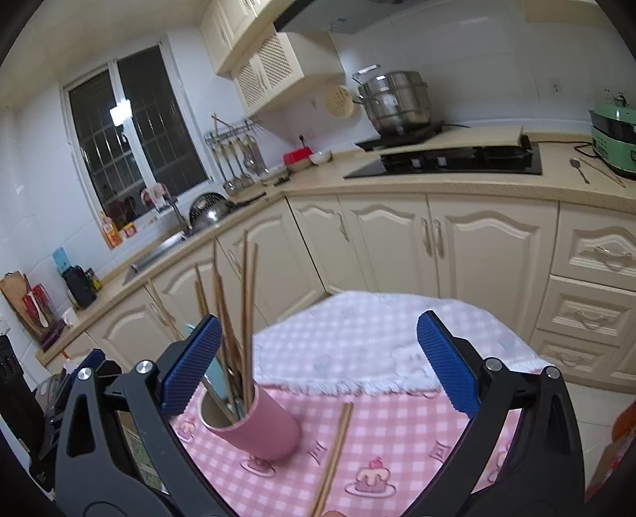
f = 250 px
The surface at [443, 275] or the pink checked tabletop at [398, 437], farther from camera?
The surface at [443, 275].

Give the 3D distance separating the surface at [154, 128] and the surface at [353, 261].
Approximately 162.6 cm.

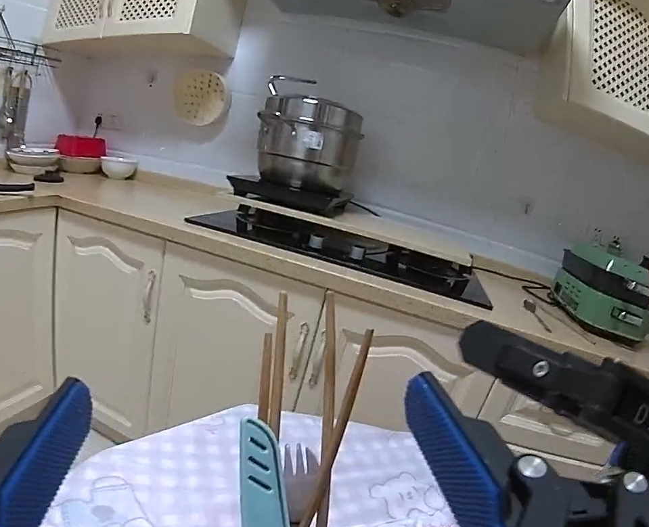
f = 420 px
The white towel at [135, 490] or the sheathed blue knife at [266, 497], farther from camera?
The white towel.

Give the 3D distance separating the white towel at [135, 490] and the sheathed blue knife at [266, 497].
Approximately 19.4 cm.

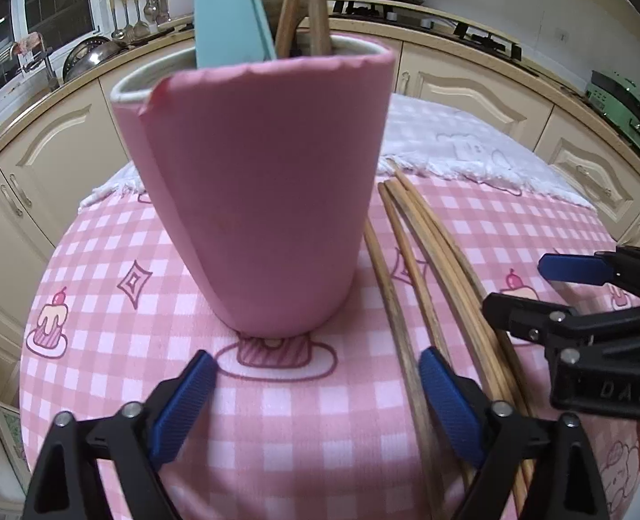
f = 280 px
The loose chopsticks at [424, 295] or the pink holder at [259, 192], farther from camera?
The loose chopsticks.

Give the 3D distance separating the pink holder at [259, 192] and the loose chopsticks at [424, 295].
Approximately 11.0 cm.

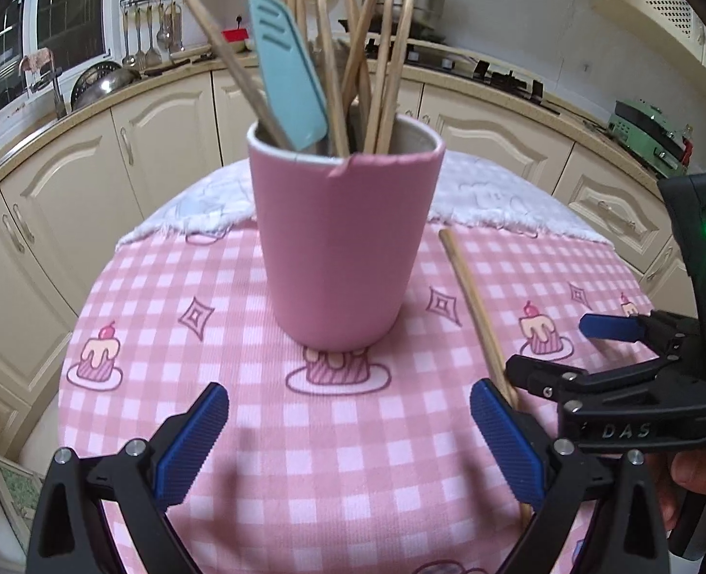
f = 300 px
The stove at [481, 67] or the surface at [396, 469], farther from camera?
The stove at [481, 67].

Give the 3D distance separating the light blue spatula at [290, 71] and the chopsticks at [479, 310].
Approximately 18.1 cm.

